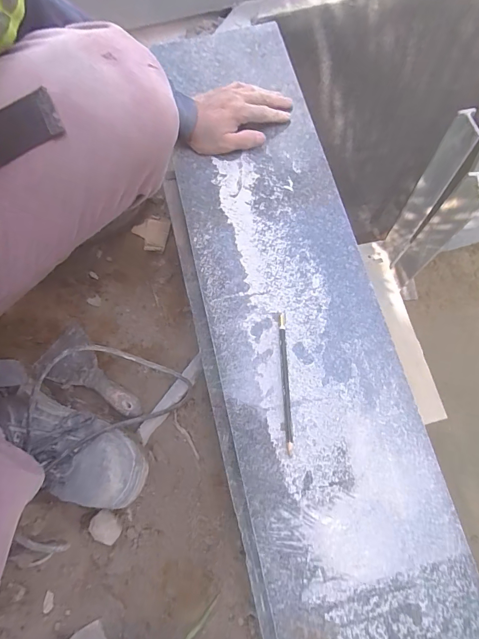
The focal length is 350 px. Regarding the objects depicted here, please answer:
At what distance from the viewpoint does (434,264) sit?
1.612 meters

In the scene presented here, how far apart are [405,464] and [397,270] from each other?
1131mm

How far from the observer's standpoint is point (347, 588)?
0.343 meters

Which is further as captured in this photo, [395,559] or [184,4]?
[184,4]

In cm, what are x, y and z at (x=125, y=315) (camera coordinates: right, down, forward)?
(-19.9, -0.6, 63.3)

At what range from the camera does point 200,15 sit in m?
0.667

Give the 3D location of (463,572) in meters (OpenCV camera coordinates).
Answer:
(0.230, 0.260, 0.337)

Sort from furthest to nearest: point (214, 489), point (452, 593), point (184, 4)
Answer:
1. point (184, 4)
2. point (214, 489)
3. point (452, 593)

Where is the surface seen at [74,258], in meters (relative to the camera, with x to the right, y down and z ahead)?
(-0.307, -0.114, 0.681)

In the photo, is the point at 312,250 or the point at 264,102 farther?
the point at 264,102

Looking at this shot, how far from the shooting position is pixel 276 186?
0.491m

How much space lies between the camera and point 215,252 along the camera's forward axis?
469mm

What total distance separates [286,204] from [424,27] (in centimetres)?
62.2

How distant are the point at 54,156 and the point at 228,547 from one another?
1.593ft

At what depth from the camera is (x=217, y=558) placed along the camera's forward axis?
464 millimetres

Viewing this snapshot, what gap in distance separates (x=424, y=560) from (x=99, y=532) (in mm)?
421

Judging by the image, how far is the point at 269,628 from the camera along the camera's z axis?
0.371m

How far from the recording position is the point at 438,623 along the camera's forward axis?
32.6 centimetres

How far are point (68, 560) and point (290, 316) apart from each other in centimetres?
47.3

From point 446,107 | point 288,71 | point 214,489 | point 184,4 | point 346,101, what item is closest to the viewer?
point 214,489

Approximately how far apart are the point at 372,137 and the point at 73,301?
0.900 m

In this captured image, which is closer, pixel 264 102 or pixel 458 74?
pixel 264 102

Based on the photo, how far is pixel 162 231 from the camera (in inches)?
26.36
